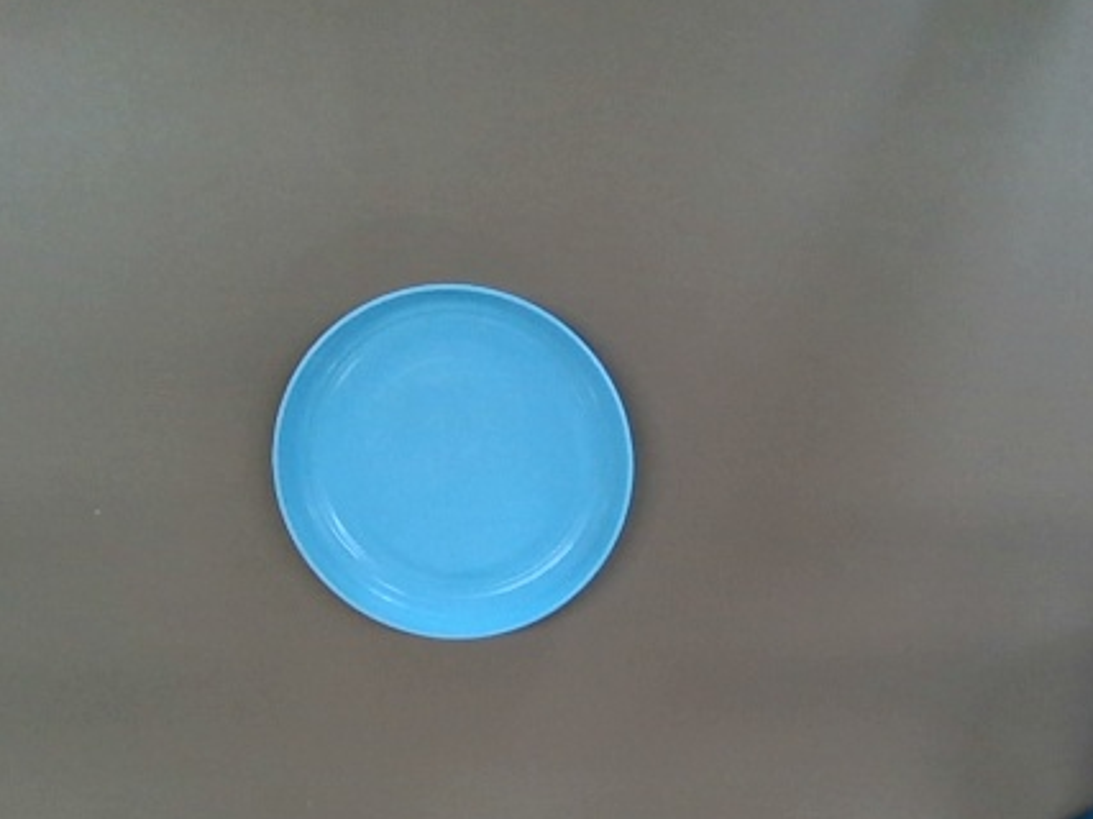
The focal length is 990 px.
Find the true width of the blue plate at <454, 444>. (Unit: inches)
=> 7.9 inches
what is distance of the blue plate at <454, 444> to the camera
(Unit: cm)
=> 56.7 centimeters
